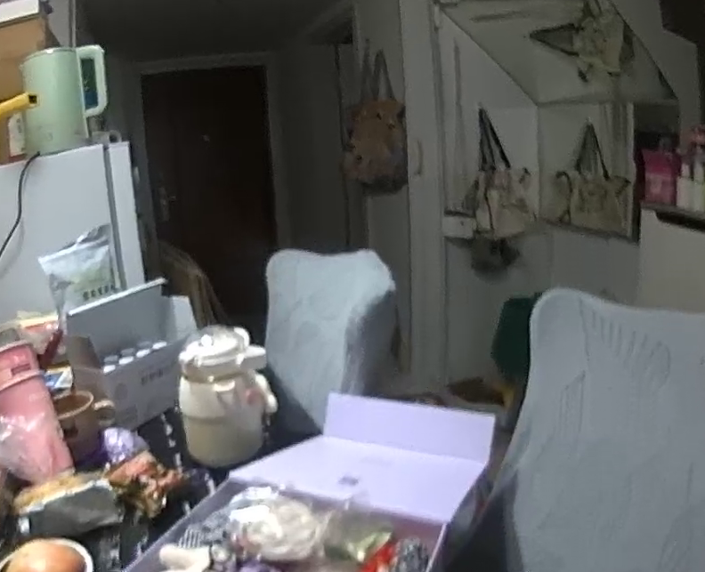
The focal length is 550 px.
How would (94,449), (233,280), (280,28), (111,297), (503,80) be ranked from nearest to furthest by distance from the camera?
(94,449) → (111,297) → (503,80) → (280,28) → (233,280)

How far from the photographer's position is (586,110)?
235.4cm

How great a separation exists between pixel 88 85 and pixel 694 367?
4.040ft

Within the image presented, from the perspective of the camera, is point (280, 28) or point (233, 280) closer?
point (280, 28)

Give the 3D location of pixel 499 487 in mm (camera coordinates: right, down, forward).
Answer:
(197, 254, 664)

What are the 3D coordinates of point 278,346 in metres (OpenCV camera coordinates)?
(-0.138, 0.112, 1.013)

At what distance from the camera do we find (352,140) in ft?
8.16

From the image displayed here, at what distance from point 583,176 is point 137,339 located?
2172mm

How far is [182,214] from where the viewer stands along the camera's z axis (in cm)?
385.7

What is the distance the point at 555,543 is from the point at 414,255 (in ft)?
5.59

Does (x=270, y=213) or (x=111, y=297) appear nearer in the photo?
(x=111, y=297)

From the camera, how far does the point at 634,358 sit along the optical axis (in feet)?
1.88

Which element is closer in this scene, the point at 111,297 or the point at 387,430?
the point at 387,430

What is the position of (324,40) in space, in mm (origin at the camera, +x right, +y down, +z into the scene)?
(-145, -1535, 3150)

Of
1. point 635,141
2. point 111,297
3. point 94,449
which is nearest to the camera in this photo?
point 94,449

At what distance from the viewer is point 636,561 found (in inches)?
18.31

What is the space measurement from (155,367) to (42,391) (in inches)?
8.35

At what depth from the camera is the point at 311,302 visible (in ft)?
3.12

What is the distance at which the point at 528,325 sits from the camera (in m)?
2.12

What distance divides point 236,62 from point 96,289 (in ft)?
11.26

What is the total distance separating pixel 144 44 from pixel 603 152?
9.012 ft

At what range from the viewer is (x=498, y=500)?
2.158 feet

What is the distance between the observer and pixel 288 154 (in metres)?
3.90
